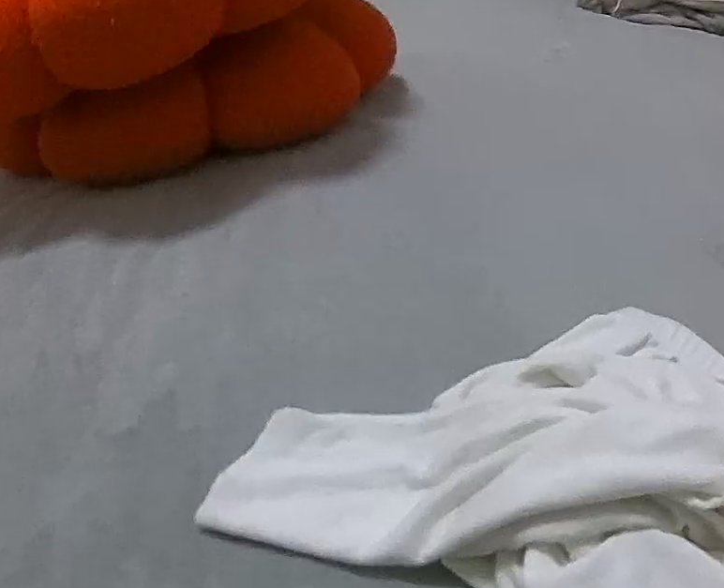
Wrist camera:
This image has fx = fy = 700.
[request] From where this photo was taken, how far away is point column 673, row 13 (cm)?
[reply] 91.1 centimetres
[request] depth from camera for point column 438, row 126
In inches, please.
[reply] 22.1 inches
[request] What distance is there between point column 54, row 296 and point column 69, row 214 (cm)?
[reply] 11.4 centimetres
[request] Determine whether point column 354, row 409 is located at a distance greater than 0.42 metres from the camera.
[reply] No
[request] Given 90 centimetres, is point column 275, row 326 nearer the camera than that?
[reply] Yes
